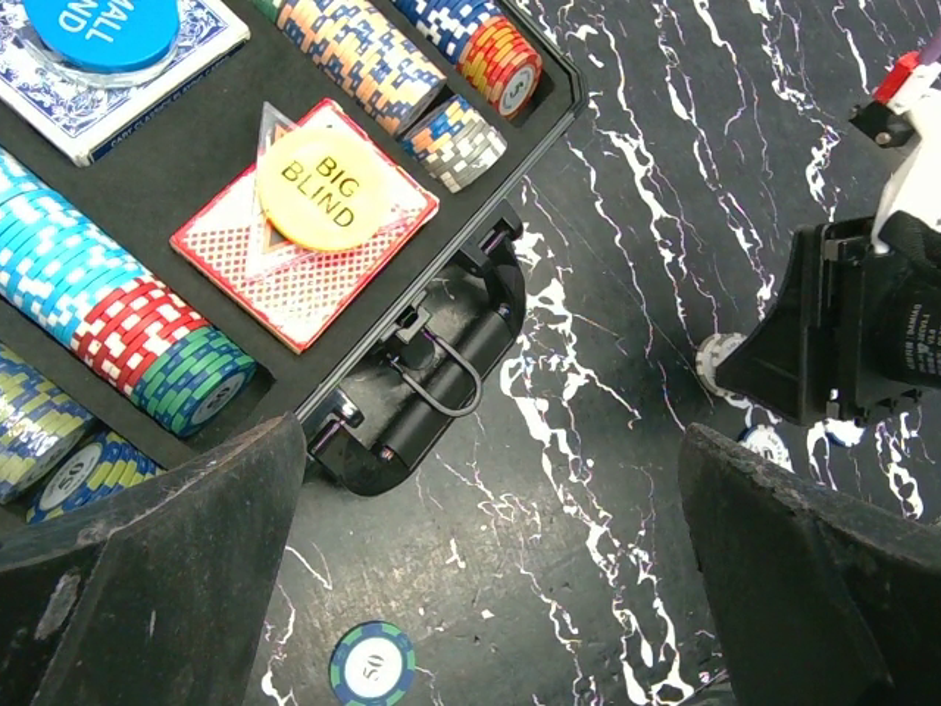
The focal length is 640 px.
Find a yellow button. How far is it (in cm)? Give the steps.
Location: (318, 175)
Edges: (258, 170), (387, 208)
Size in pixels = √((387 − 258)² + (208 − 170)²) = 134 px
True size ≈ 5.1 cm
Depth = focal length × true size / size in pixels = 640 × 5.1 / 134 = 24.4 cm
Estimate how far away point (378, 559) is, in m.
0.307
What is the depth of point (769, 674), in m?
0.100
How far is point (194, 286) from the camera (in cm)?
24.5
